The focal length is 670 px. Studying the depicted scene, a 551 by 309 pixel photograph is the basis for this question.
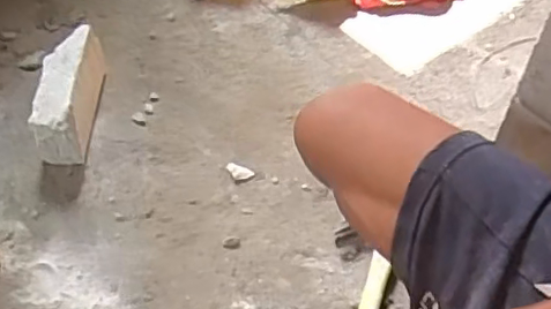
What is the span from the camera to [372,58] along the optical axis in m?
1.03

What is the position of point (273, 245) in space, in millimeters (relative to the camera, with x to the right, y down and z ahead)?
(-4, 109, 822)

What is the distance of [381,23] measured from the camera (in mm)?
1068

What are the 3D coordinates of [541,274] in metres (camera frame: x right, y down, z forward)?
(0.186, 0.084, 0.484)

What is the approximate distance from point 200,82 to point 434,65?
353 mm

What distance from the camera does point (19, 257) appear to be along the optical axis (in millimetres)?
799

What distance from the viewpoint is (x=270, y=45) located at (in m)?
1.02

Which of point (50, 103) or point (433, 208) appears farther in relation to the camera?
point (50, 103)

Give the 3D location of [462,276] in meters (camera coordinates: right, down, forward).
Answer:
(0.139, 0.090, 0.513)

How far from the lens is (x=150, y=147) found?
90.3 cm

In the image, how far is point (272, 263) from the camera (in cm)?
80.5

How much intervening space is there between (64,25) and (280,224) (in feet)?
1.62

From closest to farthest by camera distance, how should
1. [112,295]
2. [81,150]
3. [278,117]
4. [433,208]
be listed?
1. [433,208]
2. [112,295]
3. [81,150]
4. [278,117]

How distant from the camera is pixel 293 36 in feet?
3.40

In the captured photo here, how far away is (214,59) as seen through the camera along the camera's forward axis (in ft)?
3.34

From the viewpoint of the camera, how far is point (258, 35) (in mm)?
1048

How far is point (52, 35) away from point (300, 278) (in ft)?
1.84

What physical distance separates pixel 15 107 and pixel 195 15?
315 millimetres

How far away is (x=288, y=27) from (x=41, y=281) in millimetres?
531

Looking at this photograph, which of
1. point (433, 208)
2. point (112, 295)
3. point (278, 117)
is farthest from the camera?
point (278, 117)

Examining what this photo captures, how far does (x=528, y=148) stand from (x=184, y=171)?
16.64 inches

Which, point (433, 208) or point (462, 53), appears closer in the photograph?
point (433, 208)

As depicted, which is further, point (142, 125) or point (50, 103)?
point (142, 125)
